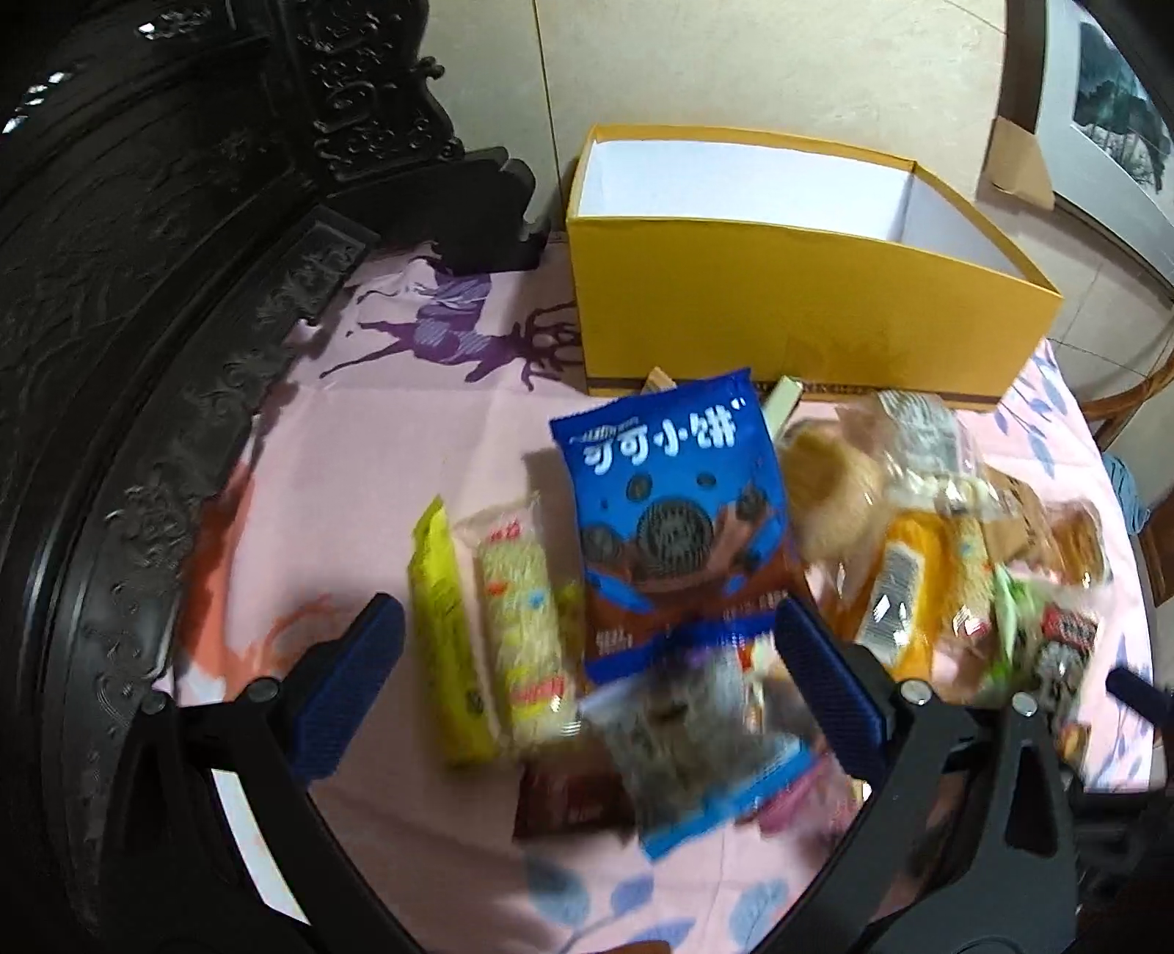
[request] Could you estimate the x, y, z coordinates of the small blue packet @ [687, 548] relative to the camera? I'd like them in centimeters, and the axes are x right, y down, z forward.
[reply] (3.7, 3.0, 16.3)
